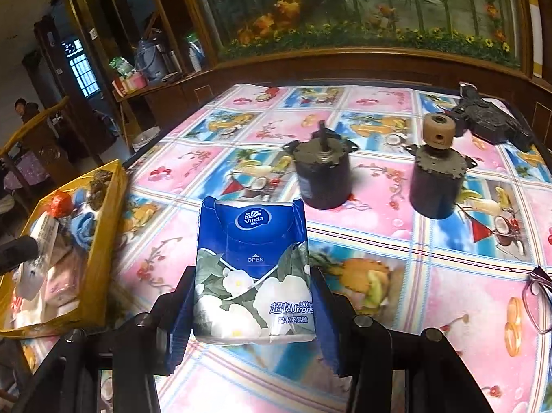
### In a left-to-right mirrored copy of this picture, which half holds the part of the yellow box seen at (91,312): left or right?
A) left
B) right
B

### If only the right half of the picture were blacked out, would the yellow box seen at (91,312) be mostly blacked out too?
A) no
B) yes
A

